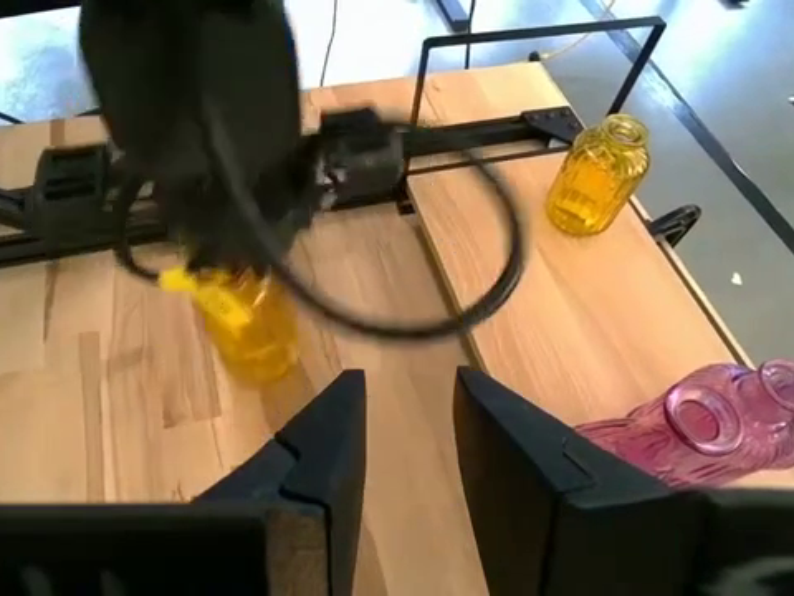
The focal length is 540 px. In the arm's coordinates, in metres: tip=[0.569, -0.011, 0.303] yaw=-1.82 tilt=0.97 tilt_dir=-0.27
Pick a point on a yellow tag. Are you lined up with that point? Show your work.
Yellow tag: pixel (220, 303)
Going straight down, the gripper lands at: (360, 583)
Gap right in the image ≈ -0.094 m
Gap up in the image ≈ 0.142 m
Image right, in the arm's axes = (cos(yaw), sin(yaw)) = (cos(-1.82), sin(-1.82)) = (-0.247, -0.969)
Image up, in the arm's axes = (-sin(yaw), cos(yaw)) = (0.969, -0.247)
Move = gap right * image right + gap up * image up = -0.094 * (-0.247, -0.969) + 0.142 * (0.969, -0.247) = (0.161, 0.056) m
Goal = tip + move = (0.569, -0.011) + (0.161, 0.056) = (0.730, 0.045) m
Length of the move = sqrt(0.161^2 + 0.056^2) = 0.170 m
Lined up (within 0.02 m)? 0.170 >= 0.02, so no
